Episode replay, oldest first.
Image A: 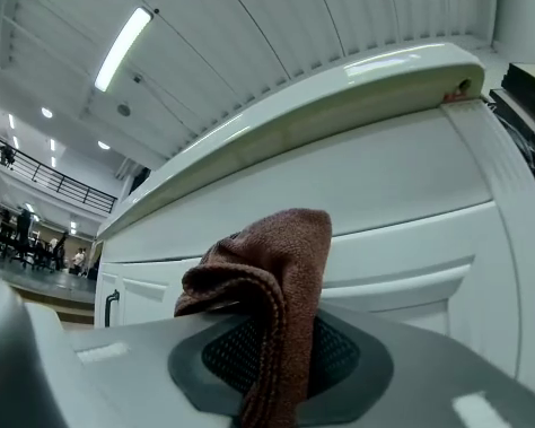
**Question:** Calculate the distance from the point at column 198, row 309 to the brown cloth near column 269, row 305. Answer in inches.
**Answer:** 1.7 inches

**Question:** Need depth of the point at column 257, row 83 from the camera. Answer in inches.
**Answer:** 75.9 inches

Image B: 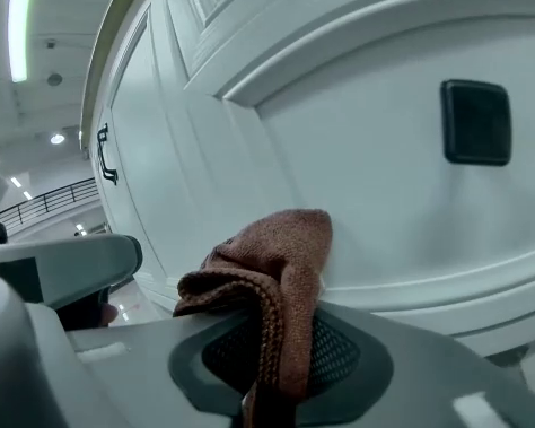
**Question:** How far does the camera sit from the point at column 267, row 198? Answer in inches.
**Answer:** 4.2 inches

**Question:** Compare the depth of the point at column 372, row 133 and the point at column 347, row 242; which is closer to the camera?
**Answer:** The point at column 372, row 133

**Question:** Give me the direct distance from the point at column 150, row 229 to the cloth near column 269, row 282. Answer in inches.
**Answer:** 10.2 inches

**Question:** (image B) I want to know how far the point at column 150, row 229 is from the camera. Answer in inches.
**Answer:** 10.0 inches

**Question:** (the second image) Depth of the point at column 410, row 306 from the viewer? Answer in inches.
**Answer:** 2.8 inches

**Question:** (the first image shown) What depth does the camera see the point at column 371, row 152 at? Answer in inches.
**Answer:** 4.6 inches

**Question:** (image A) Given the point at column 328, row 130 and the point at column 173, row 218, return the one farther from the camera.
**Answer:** The point at column 173, row 218

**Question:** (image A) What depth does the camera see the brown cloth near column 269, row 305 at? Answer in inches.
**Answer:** 3.0 inches

